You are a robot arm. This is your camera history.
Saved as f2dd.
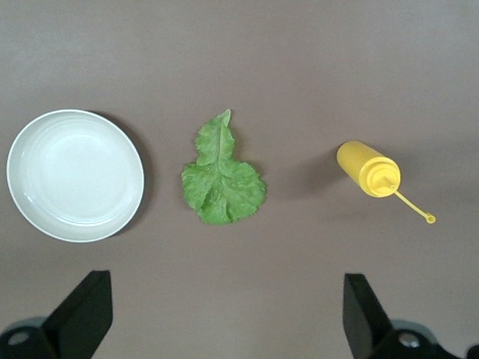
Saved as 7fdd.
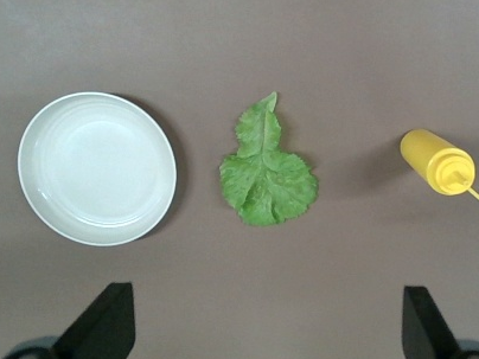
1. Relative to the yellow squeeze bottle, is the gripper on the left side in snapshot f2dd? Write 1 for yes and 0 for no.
1
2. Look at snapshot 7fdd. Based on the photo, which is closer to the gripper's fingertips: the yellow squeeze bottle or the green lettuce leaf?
the yellow squeeze bottle
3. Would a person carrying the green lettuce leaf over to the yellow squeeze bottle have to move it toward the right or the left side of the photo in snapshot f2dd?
right
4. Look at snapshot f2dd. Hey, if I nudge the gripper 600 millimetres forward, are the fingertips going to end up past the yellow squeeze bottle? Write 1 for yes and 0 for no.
1
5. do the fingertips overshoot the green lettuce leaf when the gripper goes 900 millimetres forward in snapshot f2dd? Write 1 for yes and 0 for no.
1
